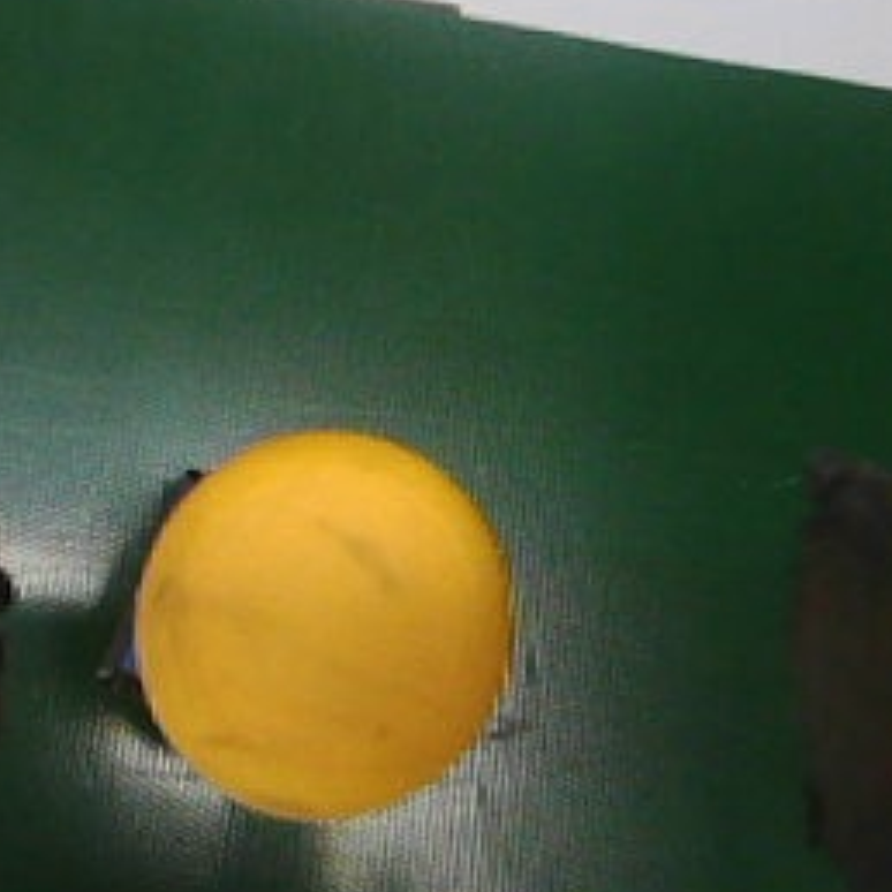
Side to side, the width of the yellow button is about 37 mm.
